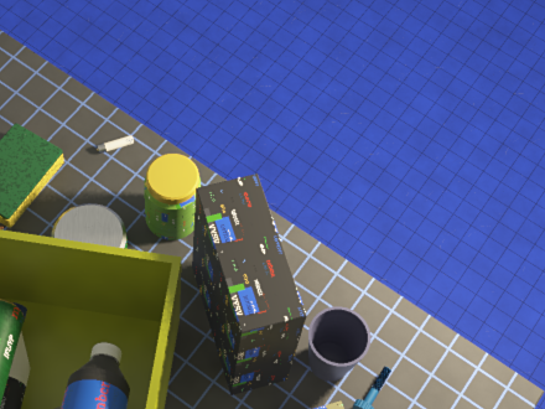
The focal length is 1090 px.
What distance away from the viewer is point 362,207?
2066mm

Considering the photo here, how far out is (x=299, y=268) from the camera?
126.5 cm

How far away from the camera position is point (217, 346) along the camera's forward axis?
3.942 ft

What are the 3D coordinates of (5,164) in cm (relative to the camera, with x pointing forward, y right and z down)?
(126.2, -31.3, -4.7)

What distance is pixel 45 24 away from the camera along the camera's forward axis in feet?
7.202

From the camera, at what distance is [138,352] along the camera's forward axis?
119.9 centimetres

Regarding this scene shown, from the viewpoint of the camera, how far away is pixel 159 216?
1212 millimetres

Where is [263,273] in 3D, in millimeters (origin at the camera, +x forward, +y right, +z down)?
(1044, -9, 66)

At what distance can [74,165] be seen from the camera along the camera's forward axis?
130.1 centimetres

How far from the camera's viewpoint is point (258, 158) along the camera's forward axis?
82.50 inches

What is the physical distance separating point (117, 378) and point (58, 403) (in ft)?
0.498

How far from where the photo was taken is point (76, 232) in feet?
4.011

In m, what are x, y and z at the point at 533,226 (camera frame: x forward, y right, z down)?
(2.079, 0.494, 0.041)
